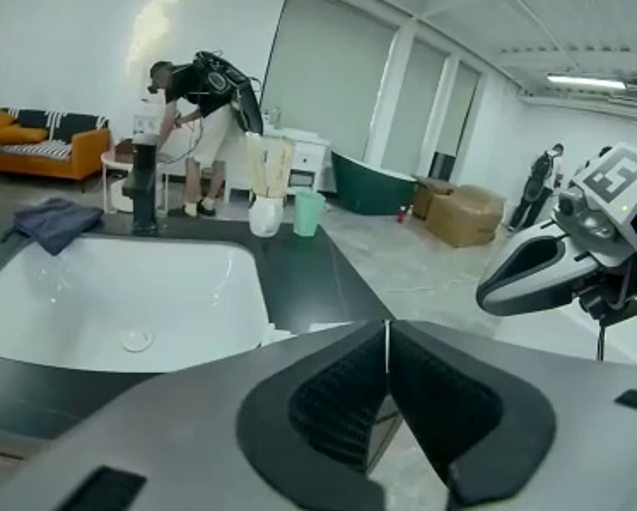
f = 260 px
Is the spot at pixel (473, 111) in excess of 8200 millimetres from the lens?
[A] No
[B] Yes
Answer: A
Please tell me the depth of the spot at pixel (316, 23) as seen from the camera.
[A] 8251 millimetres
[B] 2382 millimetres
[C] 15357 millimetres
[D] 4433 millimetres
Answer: B
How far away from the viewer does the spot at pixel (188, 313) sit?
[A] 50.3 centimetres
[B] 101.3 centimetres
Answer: A
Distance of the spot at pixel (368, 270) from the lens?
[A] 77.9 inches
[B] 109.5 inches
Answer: A
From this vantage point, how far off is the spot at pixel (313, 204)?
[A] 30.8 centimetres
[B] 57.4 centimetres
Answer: B
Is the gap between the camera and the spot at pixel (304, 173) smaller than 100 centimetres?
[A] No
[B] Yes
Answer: A
